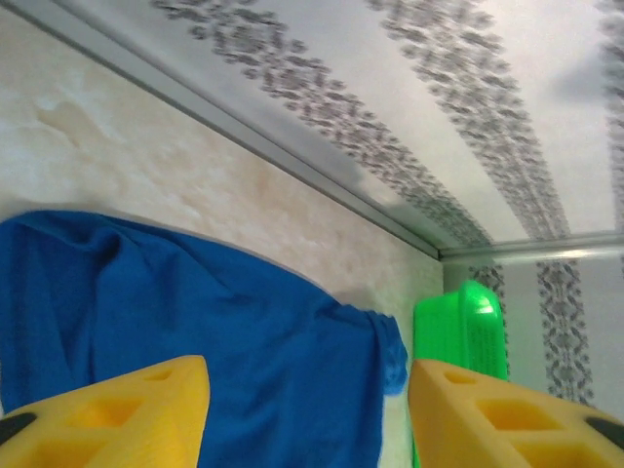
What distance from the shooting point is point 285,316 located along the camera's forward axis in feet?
1.343

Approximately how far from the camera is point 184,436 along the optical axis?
0.257 feet

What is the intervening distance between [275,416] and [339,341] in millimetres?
126

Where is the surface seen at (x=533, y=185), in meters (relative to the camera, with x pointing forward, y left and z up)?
(0.544, -0.327, 0.074)

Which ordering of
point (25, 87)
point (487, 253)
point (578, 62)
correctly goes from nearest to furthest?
point (25, 87), point (578, 62), point (487, 253)

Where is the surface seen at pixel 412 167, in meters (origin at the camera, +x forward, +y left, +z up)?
(0.516, -0.144, 0.094)

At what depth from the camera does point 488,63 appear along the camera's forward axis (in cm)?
33.0

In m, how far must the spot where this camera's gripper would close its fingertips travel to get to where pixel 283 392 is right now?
0.309

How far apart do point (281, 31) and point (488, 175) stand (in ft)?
1.180

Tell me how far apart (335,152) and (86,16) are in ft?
0.966

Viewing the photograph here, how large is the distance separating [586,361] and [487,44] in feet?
2.118

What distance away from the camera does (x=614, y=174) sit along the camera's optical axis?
0.496 meters

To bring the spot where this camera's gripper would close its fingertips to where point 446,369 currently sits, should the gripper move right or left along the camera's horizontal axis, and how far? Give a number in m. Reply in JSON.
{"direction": "right", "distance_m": 0.030}

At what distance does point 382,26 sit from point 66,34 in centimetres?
23.6

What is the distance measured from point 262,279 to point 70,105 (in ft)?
0.722

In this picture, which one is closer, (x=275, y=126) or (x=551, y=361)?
(x=275, y=126)

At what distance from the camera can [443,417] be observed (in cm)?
7.3

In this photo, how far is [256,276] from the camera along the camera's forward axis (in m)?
0.385

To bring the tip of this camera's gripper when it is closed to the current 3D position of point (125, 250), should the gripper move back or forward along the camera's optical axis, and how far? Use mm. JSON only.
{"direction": "forward", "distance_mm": 182}

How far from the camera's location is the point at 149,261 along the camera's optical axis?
295 millimetres

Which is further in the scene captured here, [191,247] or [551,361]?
[551,361]

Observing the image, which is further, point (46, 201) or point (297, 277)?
point (297, 277)

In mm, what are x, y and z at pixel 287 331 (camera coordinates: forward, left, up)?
(407, 20, -99)

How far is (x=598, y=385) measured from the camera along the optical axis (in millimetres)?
668

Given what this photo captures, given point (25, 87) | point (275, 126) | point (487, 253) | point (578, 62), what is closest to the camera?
point (25, 87)

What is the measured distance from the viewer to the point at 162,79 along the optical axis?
334mm

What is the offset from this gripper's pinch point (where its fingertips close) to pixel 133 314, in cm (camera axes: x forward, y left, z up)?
(18.7, 12.8, -2.3)
